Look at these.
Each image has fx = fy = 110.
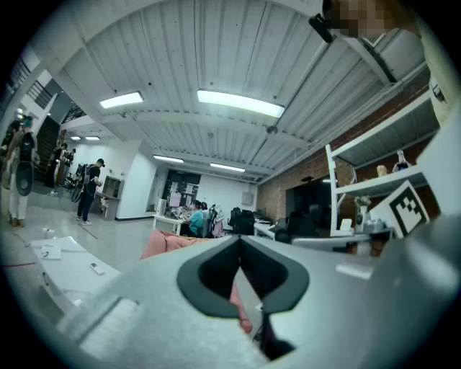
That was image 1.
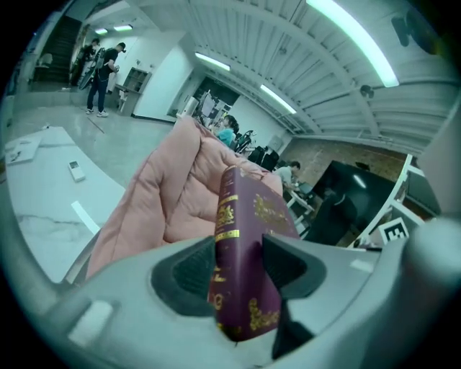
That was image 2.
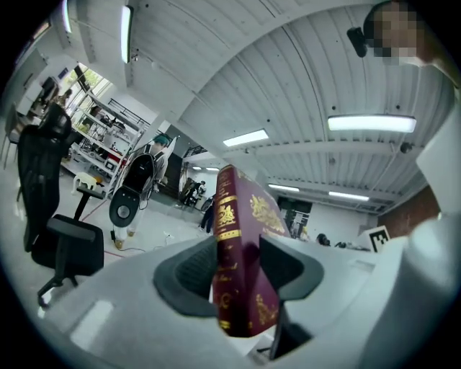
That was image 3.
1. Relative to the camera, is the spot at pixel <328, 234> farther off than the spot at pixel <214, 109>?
yep
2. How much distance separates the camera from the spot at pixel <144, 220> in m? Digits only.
1.91
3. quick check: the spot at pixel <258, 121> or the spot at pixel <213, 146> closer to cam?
spot at pixel <258, 121>
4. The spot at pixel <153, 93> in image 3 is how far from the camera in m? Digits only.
2.02
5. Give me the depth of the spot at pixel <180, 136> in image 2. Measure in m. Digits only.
0.36
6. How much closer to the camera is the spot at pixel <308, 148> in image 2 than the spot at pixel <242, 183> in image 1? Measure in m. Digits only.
2.04
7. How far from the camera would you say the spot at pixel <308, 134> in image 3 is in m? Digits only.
1.76
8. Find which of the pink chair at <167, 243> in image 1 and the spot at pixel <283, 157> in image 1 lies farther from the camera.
spot at pixel <283, 157> in image 1
